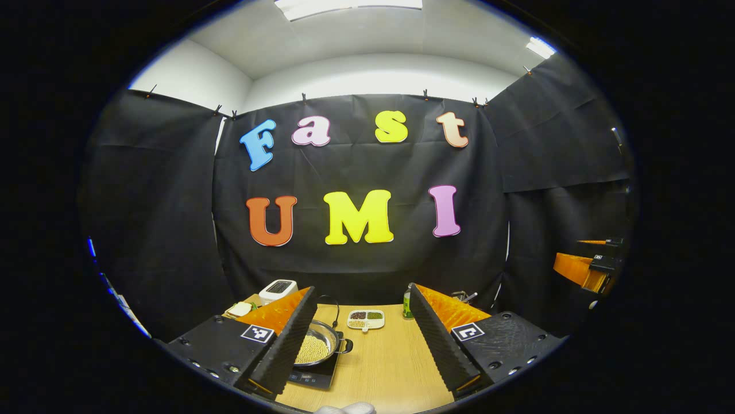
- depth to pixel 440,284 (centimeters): 84.9
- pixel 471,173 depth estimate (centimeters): 85.7
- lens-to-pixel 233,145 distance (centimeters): 89.2
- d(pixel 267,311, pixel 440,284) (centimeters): 96.7
